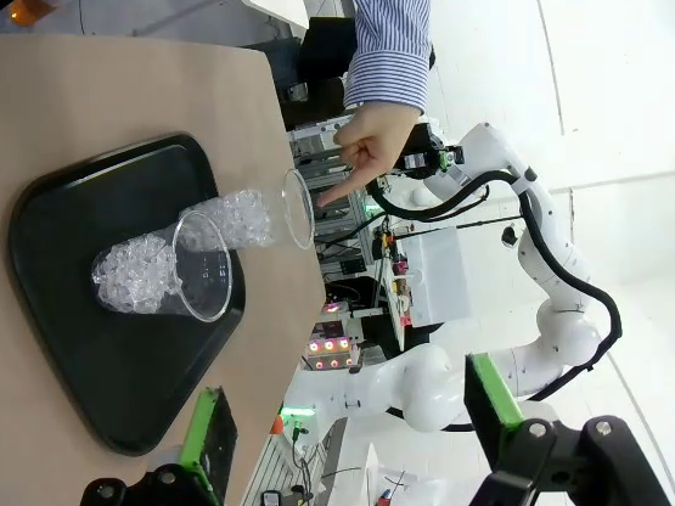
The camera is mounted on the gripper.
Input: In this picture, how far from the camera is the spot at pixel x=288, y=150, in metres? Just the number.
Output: 0.954
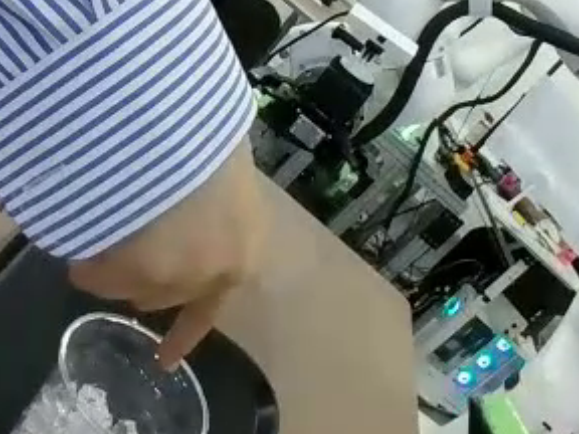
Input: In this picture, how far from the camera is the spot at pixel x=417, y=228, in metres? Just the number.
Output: 2.969
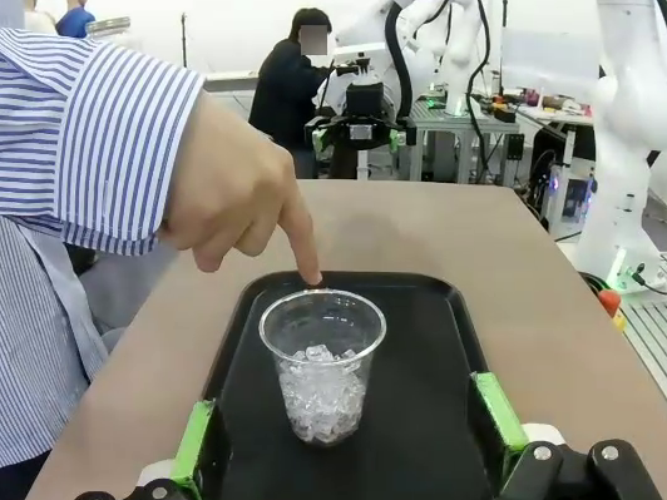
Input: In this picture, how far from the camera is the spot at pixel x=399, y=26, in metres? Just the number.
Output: 0.712
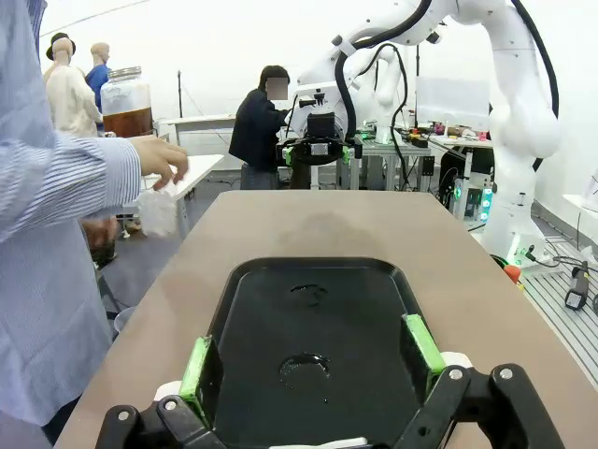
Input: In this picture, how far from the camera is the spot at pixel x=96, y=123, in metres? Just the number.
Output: 1.904
